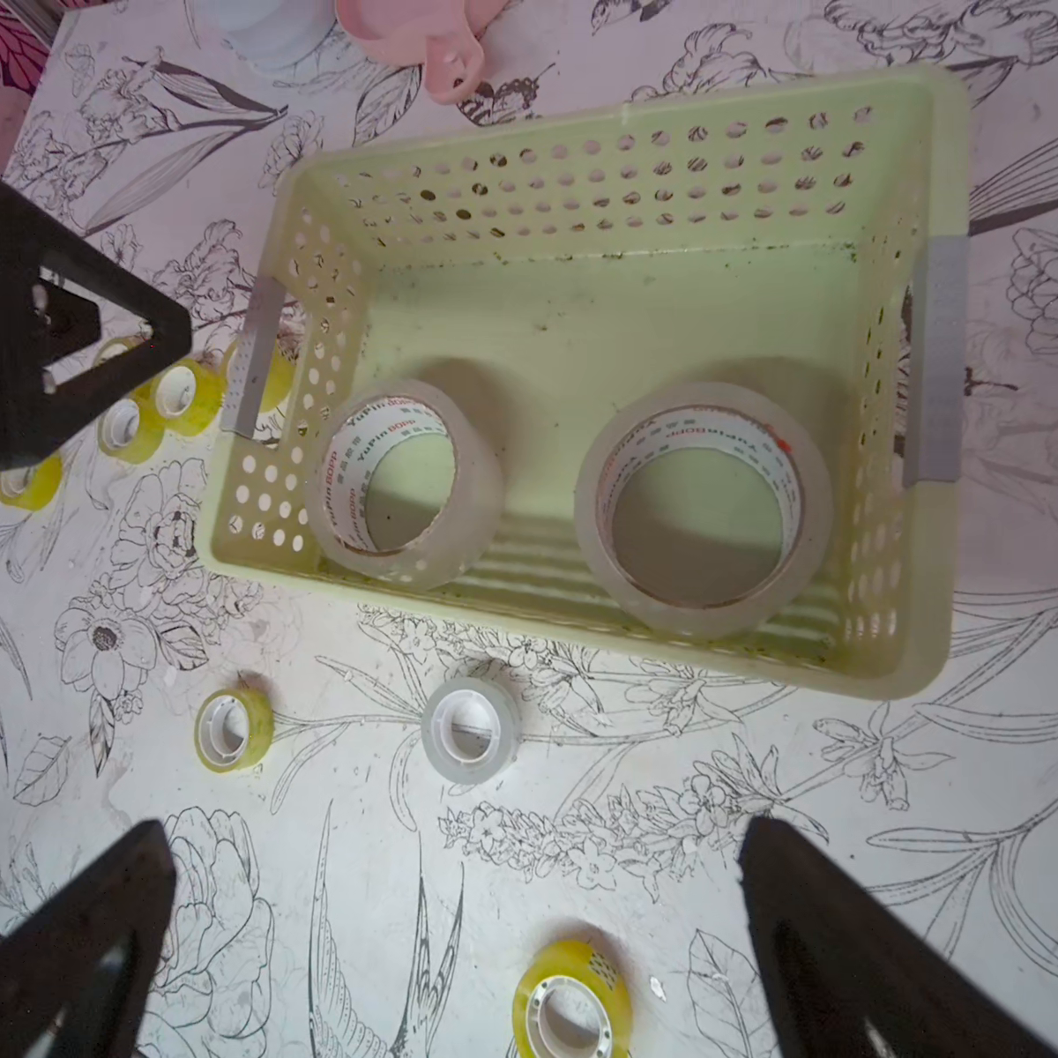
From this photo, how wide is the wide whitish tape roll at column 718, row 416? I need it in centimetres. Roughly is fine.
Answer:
Around 10 cm, I'd say.
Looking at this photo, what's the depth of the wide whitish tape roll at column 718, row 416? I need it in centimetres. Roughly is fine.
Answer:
Around 26 cm.
